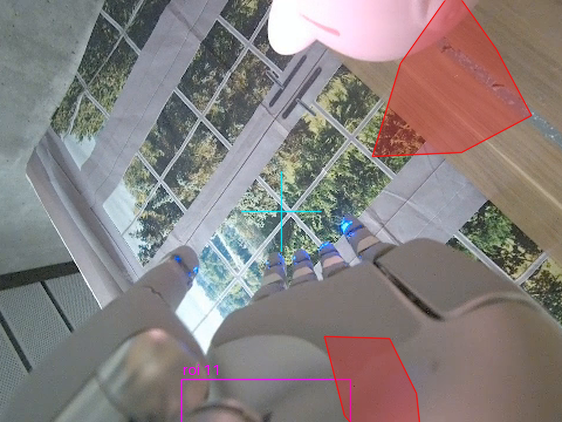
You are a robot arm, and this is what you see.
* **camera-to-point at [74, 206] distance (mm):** 837
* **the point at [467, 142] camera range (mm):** 372
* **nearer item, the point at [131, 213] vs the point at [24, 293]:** point at [131, 213]
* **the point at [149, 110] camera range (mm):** 743
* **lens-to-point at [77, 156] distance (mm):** 848
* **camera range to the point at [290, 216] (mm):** 593
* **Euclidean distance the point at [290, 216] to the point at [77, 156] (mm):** 724
